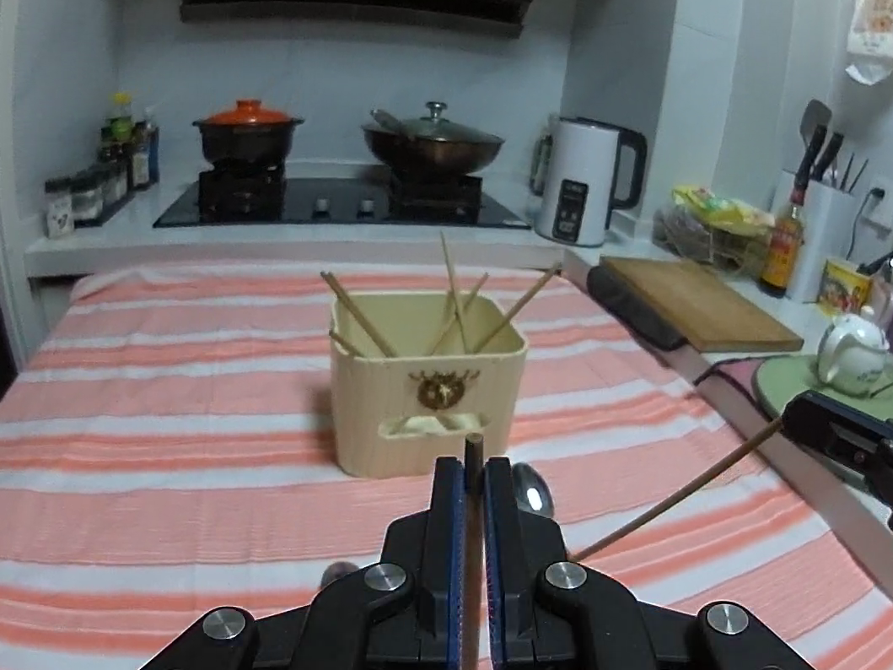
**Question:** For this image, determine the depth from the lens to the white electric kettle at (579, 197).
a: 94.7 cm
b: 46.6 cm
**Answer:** a

